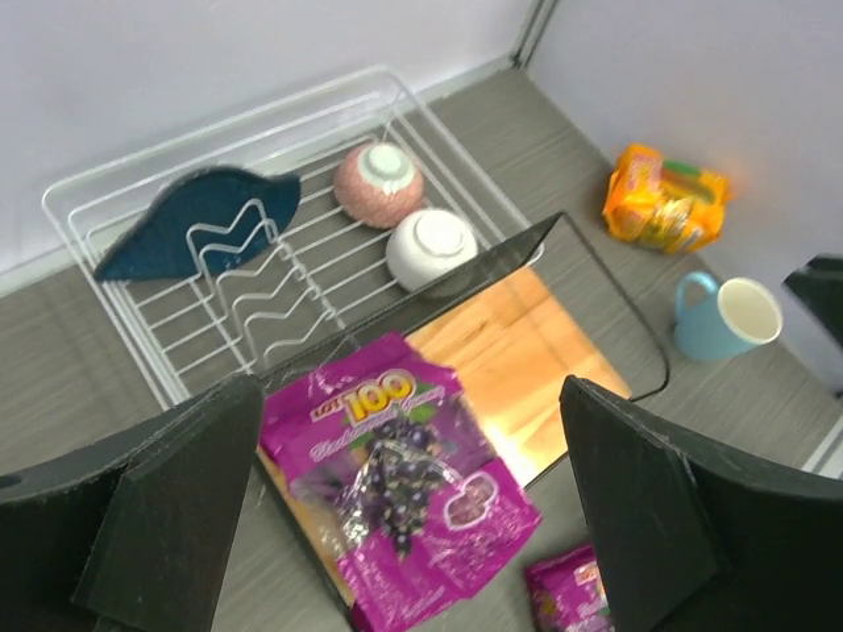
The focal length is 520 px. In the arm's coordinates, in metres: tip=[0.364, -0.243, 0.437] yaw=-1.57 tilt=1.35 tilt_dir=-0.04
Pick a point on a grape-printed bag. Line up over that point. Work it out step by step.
Grape-printed bag: pixel (376, 440)
Going straight down, the gripper lands at: (355, 480)
Offset right in the picture ≈ 0.011 m
Offset up in the picture ≈ 0.024 m
Picture right, in the arm's axes = (cos(yaw), sin(yaw)) = (cos(-1.57), sin(-1.57)) = (0.001, -1.000)
Picture up, in the arm's axes = (-sin(yaw), cos(yaw)) = (1.000, 0.001)
Move = offset right * picture right + offset up * picture up = 0.011 * (0.001, -1.000) + 0.024 * (1.000, 0.001) = (0.024, -0.011) m
Target = tip + move = (0.364, -0.243) + (0.024, -0.011) = (0.388, -0.254) m
Length of the move = sqrt(0.024^2 + (-0.011)^2) = 0.026 m
Already lined up (within 0.02 m)? 0.026 >= 0.02, so no
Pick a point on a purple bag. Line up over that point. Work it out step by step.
Purple bag: pixel (567, 586)
Going straight down, the gripper lands at: (355, 480)
Offset right in the picture ≈ 0.219 m
Offset up in the picture ≈ -0.059 m
Picture right, in the arm's axes = (cos(yaw), sin(yaw)) = (cos(-1.57), sin(-1.57)) = (0.001, -1.000)
Picture up, in the arm's axes = (-sin(yaw), cos(yaw)) = (1.000, 0.001)
Move = offset right * picture right + offset up * picture up = 0.219 * (0.001, -1.000) + (-0.059) * (1.000, 0.001) = (-0.059, -0.219) m
Target = tip + move = (0.364, -0.243) + (-0.059, -0.219) = (0.305, -0.462) m
Length of the move = sqrt((-0.059)^2 + (-0.219)^2) = 0.227 m
Already lined up (within 0.02 m)? 0.227 >= 0.02, so no
